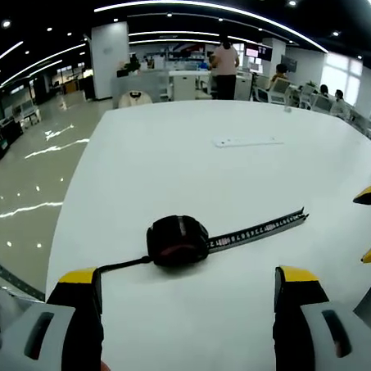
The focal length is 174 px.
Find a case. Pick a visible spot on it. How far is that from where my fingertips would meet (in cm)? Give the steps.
Where the fingertips would meet: at (200, 267), depth ≈ 11.6 cm
Case: at (178, 239), depth ≈ 20.9 cm
Forward = object depth - fingertip depth = 20.9 - 11.6 = 9.3 cm
Right of the fingertips ≈ -2.5 cm
Down from the fingertips ≈ 0.8 cm
Total distance = sqrt(forward^2 + right^2 + down^2) = sqrt(9.3^2 + (-2.5)^2 + 0.8^2) = 9.7 cm
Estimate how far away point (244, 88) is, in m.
3.335
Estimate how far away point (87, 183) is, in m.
0.387
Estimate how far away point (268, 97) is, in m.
2.825
